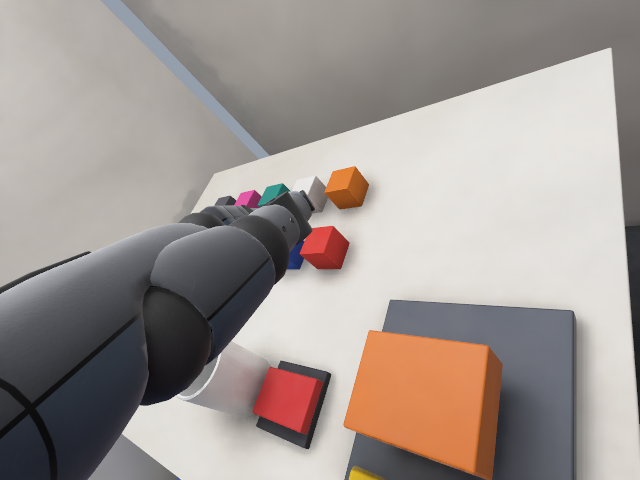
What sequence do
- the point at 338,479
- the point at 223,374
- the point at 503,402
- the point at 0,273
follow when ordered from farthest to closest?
the point at 0,273 > the point at 223,374 > the point at 338,479 > the point at 503,402

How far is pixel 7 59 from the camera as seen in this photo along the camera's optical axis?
0.718 meters

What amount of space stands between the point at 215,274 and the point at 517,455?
28.8 centimetres

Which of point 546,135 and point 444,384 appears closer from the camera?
point 444,384

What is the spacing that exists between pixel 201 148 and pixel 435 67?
0.665 metres

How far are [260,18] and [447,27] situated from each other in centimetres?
43.8

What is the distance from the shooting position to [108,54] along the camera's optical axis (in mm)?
863

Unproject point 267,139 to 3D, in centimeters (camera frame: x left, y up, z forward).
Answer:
(18.4, 35.2, 124.4)

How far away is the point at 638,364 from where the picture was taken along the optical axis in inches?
34.16

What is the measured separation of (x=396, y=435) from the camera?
0.250 metres

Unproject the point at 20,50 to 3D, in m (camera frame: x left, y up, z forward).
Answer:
(0.620, 0.392, 0.735)

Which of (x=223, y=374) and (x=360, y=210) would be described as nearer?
(x=223, y=374)

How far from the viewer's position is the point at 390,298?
421 mm

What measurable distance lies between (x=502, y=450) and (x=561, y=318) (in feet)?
0.375

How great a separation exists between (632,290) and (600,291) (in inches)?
35.30

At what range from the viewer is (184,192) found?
0.992 m

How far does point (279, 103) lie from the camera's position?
1.080 meters

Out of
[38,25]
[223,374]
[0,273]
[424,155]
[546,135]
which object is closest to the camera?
[223,374]

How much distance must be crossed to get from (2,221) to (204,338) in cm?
87.0

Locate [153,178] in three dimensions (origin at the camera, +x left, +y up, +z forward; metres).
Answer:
(0.435, 0.161, 0.928)

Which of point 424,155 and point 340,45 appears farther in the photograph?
point 340,45

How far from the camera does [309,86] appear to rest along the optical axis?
3.245ft

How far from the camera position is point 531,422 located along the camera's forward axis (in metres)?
0.264
